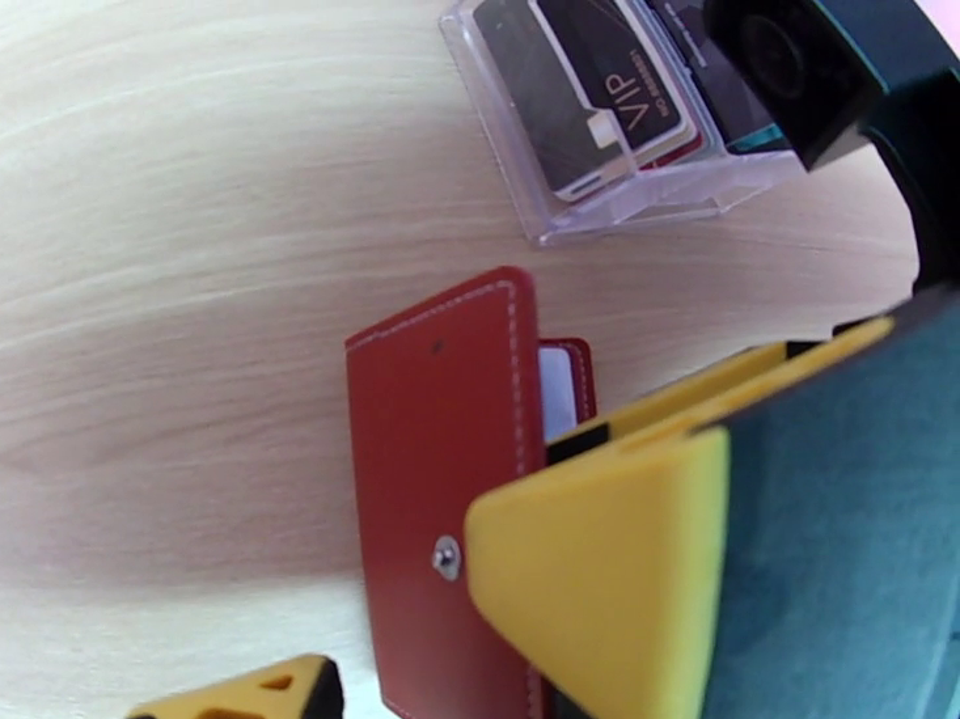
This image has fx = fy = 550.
[request] Where does the red wallet located at (x=438, y=445) lie vertically with respect to the gripper's line of approach, according to the wrist camera?
[reply] up by 2.7 cm
[request] Distance the end effector must still advance to come level with the red wallet located at (x=438, y=445)?
[reply] 3.6 cm
[request] What lateral correction lines the TCP up with the red wallet located at (x=438, y=445)?
[reply] left by 0.3 cm
